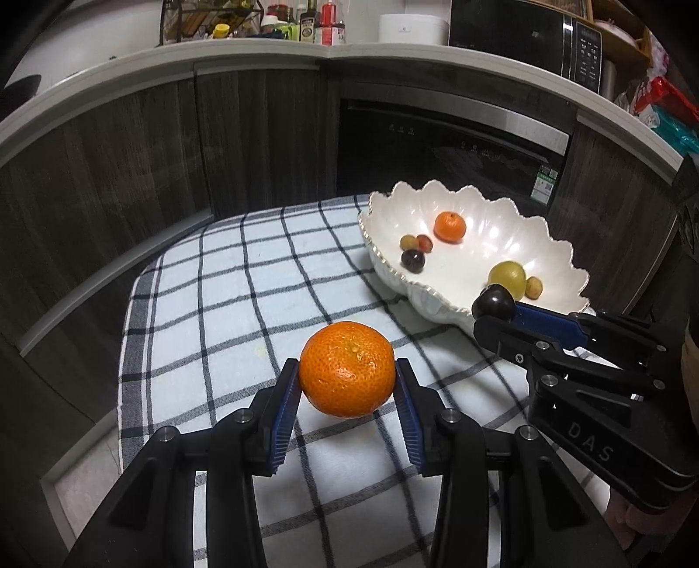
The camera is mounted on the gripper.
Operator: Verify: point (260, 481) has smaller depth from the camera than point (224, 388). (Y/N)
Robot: Y
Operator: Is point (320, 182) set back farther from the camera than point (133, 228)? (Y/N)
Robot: Y
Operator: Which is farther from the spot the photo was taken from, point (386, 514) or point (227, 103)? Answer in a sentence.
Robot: That would be point (227, 103).
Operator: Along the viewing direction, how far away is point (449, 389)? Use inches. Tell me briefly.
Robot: Roughly 8.0 inches.
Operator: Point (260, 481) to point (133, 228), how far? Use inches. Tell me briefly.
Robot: Around 20.4 inches.
